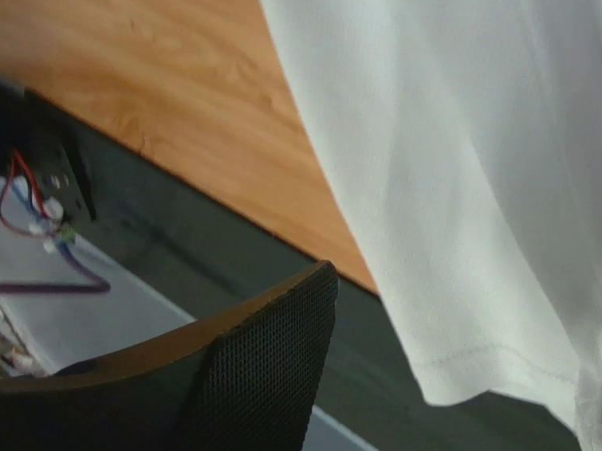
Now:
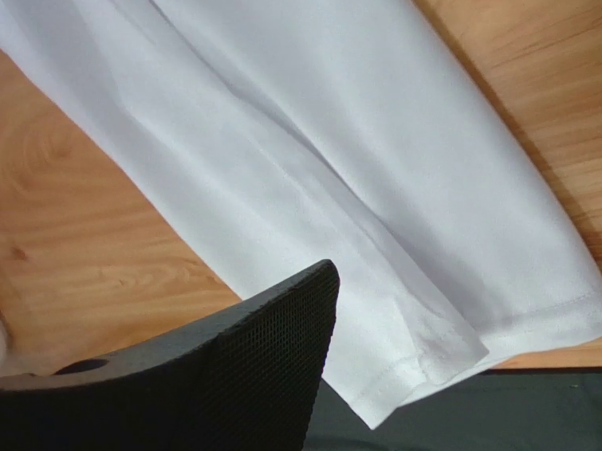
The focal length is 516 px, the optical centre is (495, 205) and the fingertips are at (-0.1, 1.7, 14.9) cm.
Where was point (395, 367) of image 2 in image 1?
[500, 350]
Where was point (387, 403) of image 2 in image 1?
[468, 386]
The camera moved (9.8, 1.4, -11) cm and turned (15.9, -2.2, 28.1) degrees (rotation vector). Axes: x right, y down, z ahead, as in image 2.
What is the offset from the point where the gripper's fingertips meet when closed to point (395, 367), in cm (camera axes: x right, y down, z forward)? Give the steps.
Match in image 1: (500, 350)
Lens distortion: small
Without the rotation = (500, 350) rotated by (-15.9, 2.2, -28.1) degrees = (635, 489)
Disparity in x = 635 − 395 = 240 px
Pixels from centre = 635 − 495 = 140 px
Depth = (focal length × move right − pixels from centre × move ahead) ÷ disparity = (516 × 9.8 − 140 × (-11)) ÷ 240 = (5056.8 − (-1540)) ÷ 240 = 6596.8 ÷ 240 = 27.5 cm
Right of the camera = (x − centre x) × depth ÷ focal length = (395 − 495) × 27.5 ÷ 516 = -5.3 cm
Down from the camera = (y − centre y) × depth ÷ focal length = (367 − 205) × 27.5 ÷ 516 = 8.6 cm
From the fingertips = (right, down, depth) − fingertips = (-5.3, 8.6, 27.5) − (-0.1, 1.7, 14.9) = (-5.2, 6.9, 12.6) cm
Between the fingers? no
